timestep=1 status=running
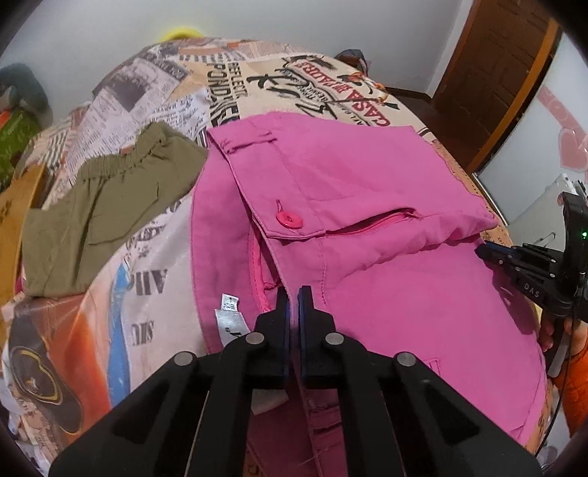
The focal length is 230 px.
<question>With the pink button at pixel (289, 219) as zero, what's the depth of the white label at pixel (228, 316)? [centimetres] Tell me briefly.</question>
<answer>Just about -3.3 cm.</answer>
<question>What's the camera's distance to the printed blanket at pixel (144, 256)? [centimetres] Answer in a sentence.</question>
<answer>It's roughly 14.1 cm from the lens.</answer>
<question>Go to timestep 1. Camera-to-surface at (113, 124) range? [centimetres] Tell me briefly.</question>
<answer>Somewhere near 28.7 cm.</answer>
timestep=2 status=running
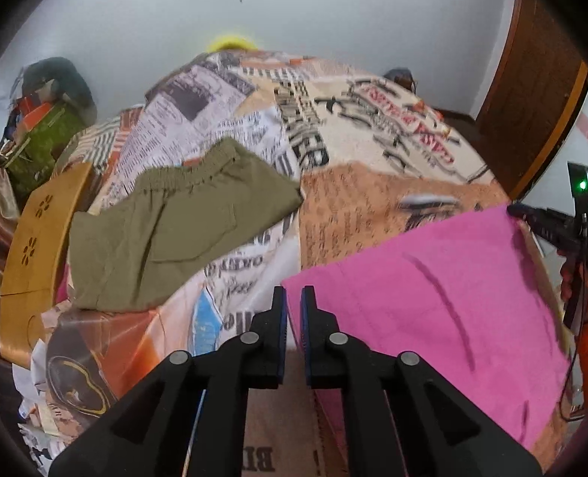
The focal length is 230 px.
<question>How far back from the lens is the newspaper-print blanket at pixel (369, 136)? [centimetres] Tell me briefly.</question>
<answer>About 28.8 cm.</answer>
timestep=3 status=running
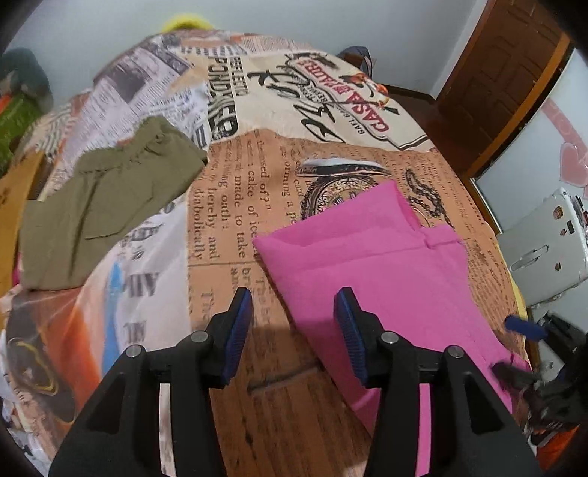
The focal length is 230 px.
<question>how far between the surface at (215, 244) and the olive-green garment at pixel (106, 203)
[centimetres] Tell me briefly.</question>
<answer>approx 20.2 cm</answer>
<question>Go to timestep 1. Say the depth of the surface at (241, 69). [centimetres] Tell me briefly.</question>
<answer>About 37.8 cm.</answer>
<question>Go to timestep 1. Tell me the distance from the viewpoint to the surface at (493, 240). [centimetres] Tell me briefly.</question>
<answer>Approximately 22.9 cm.</answer>
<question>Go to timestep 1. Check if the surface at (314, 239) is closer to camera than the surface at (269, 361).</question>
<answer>Nope</answer>
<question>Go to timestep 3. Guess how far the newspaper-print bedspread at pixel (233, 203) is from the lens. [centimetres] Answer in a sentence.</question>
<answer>It's about 17.8 cm away.</answer>
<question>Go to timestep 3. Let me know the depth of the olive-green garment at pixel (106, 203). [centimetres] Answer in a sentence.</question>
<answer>I'd say 22.2 cm.</answer>
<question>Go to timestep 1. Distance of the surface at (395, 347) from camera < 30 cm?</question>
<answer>Yep</answer>
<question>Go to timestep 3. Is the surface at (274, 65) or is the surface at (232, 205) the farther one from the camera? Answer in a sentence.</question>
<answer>The surface at (274, 65), it's more distant.</answer>
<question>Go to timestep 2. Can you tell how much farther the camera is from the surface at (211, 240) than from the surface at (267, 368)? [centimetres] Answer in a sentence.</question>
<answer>It's 18.0 cm farther away.</answer>
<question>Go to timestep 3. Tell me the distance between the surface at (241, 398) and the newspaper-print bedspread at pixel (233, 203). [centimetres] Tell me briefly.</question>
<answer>Estimated: 14.1 cm.</answer>
